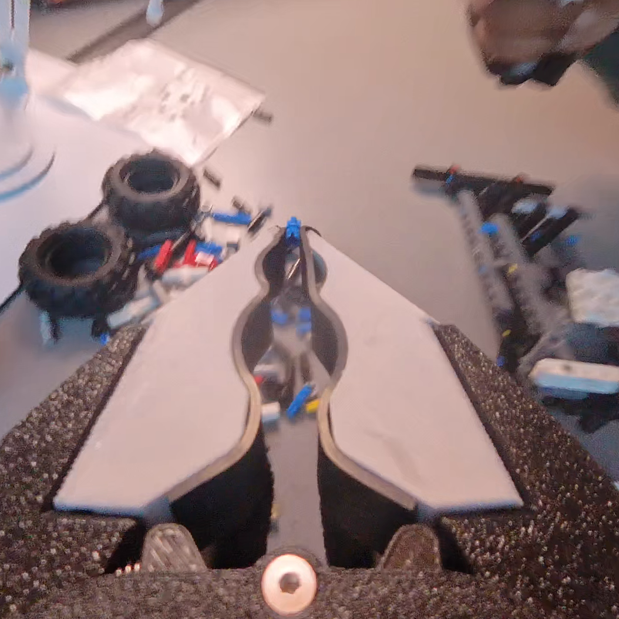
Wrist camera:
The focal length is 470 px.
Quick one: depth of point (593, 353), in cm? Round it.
Roughly 21 centimeters.
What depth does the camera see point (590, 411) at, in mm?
The depth is 198 millimeters.
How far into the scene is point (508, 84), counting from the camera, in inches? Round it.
Its depth is about 11 inches.
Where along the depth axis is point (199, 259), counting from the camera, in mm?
Approximately 264 millimeters.
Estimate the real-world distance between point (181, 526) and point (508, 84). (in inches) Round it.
12 inches
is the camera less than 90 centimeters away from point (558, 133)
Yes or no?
yes
